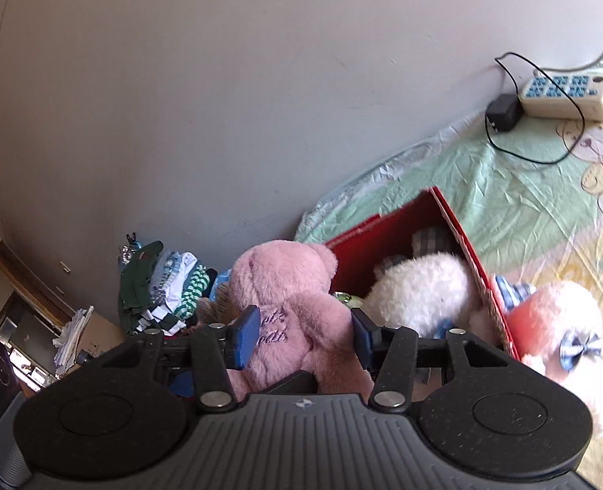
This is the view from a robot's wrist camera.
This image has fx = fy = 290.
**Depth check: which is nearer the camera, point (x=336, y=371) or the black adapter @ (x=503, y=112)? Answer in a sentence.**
Of point (x=336, y=371) and the black adapter @ (x=503, y=112), the camera is closer to point (x=336, y=371).

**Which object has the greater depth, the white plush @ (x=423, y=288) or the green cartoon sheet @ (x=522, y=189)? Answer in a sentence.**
Of the two, the white plush @ (x=423, y=288) and the green cartoon sheet @ (x=522, y=189), the farther is the green cartoon sheet.

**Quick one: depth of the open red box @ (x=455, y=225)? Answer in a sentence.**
The distance from the camera to the open red box @ (x=455, y=225) comes out to 16.6 cm.

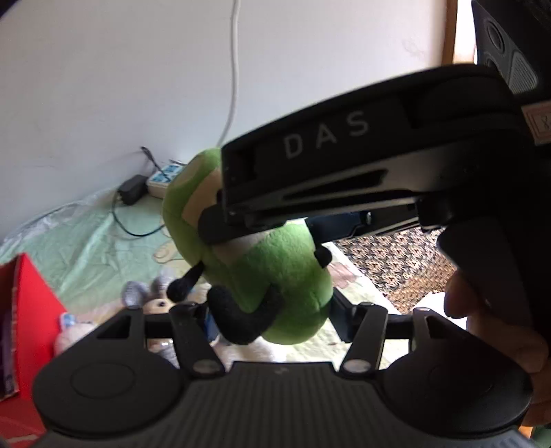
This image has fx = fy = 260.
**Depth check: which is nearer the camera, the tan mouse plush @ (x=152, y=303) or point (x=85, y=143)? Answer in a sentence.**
Of the tan mouse plush @ (x=152, y=303) and point (x=85, y=143), the camera is closer to the tan mouse plush @ (x=152, y=303).

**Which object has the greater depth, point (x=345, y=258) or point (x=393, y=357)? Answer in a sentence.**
Of the two, point (x=345, y=258) and point (x=393, y=357), the farther is point (x=345, y=258).

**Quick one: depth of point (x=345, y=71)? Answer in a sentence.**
The distance from the camera to point (x=345, y=71) comes out to 64.4 cm.

